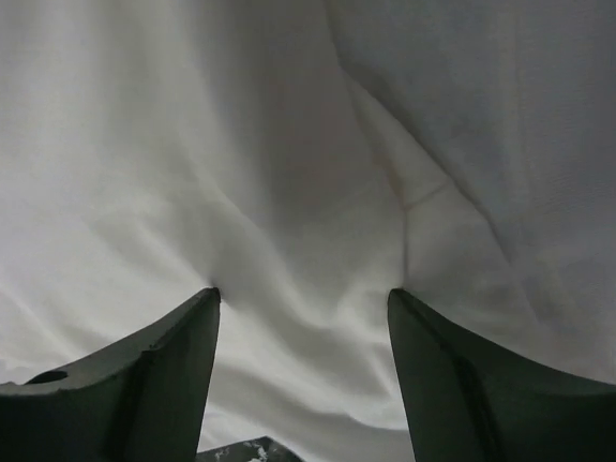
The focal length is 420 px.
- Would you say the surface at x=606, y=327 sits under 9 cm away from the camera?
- no
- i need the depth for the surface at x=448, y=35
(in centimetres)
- The depth is 9.5 cm.
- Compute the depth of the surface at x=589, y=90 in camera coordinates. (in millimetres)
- I'd say 95 mm.
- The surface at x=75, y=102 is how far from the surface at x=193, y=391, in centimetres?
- Just about 9.6 cm.
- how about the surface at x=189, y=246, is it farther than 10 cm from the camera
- yes
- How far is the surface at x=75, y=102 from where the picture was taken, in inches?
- Its depth is about 5.2 in.
